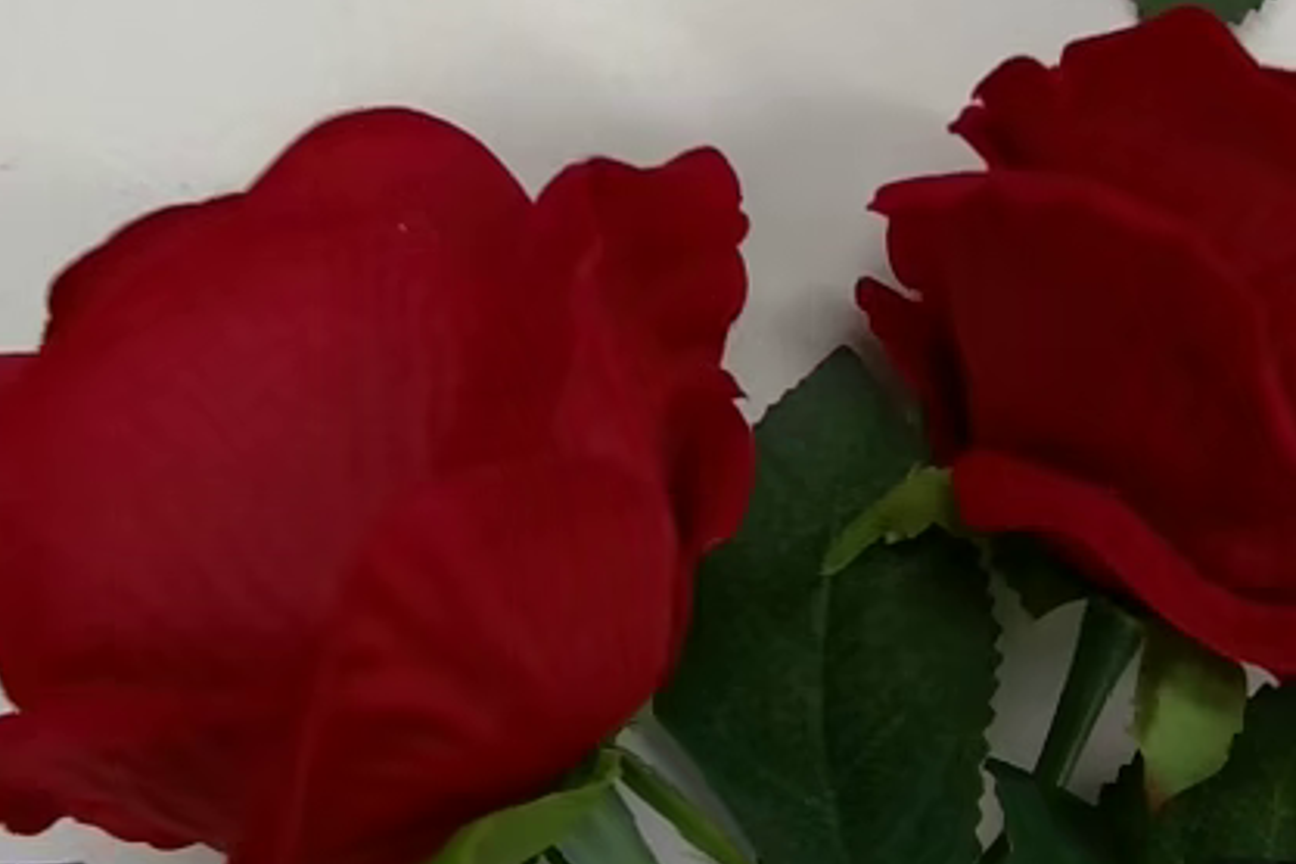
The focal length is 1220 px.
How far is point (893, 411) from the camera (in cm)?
15.9
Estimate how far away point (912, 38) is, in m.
0.185
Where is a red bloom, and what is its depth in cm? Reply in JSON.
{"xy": [349, 517], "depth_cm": 9.4}
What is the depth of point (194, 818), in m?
0.096
